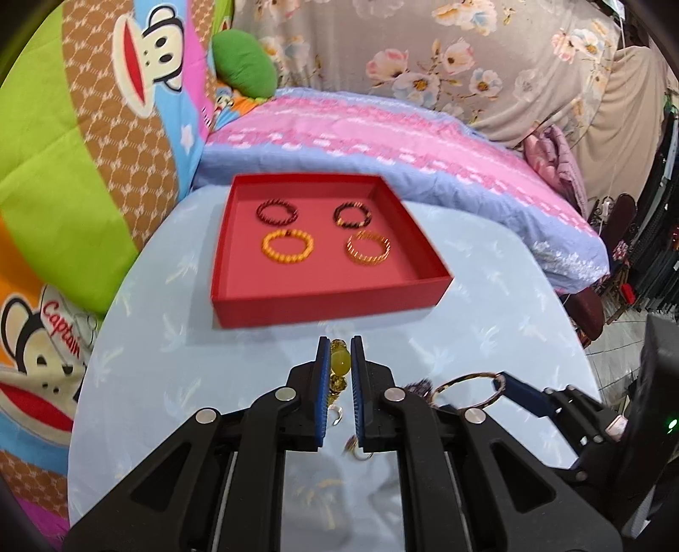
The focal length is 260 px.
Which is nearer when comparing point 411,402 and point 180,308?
point 411,402

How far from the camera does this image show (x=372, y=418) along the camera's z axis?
0.07 m

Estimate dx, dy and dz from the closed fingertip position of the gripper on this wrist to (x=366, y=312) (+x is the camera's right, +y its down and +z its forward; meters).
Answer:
(0.028, 0.002, 0.134)

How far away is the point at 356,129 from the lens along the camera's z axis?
0.63 m

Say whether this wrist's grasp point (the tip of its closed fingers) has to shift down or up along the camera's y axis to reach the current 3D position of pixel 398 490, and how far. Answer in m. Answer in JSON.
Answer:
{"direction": "down", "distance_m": 0.141}

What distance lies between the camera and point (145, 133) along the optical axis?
0.826 feet

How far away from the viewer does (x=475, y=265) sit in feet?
1.18

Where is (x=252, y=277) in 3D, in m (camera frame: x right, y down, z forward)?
(-0.099, 0.001, 0.286)

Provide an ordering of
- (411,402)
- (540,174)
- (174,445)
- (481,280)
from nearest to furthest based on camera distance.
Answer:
(174,445)
(411,402)
(481,280)
(540,174)

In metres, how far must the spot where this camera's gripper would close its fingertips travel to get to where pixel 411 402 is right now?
0.06

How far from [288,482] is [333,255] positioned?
0.26 m

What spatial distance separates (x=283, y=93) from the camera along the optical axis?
0.87 m

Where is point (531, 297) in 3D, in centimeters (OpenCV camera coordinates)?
(30.6, 3.3, 33.4)

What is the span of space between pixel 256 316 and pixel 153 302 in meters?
0.13

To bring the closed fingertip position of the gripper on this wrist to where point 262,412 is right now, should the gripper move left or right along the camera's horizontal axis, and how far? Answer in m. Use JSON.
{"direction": "left", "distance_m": 0.022}

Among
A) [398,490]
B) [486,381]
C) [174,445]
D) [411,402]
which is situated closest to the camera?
[174,445]

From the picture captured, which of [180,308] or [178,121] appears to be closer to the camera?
[180,308]

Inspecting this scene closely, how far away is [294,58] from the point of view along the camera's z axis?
83.2cm

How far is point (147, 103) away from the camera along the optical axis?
23.8 cm

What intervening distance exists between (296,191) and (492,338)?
35.4 cm

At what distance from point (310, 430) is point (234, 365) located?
178 mm

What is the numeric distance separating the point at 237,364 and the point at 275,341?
4.3 centimetres

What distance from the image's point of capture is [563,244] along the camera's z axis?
1.678 ft

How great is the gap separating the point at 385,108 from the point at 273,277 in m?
0.97

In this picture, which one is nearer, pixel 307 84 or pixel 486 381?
pixel 486 381

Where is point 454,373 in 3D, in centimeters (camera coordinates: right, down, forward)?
(11.9, 10.0, 23.8)

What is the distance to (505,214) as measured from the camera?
0.50m
